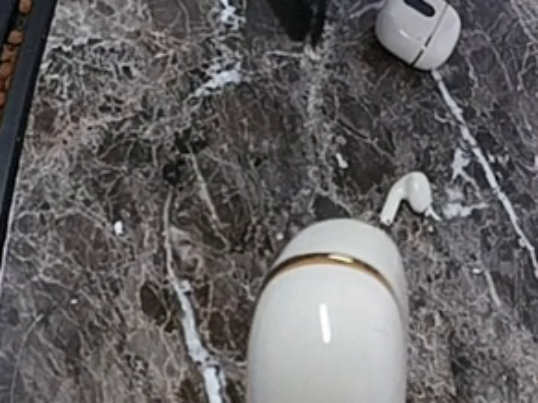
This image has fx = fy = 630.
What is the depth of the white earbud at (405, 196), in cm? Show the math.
Physical size ≈ 2.2 cm
Endpoints: (385, 202), (431, 190)
Size in pixels = sqrt((431 - 385)^2 + (202 - 190)^2) = 48 px
Distance from the camera = focal length * physical size / size in pixels = 630 * 2.2 / 48 = 28.9 cm
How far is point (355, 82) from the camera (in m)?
0.317
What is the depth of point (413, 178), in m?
0.280
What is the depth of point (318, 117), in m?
0.294
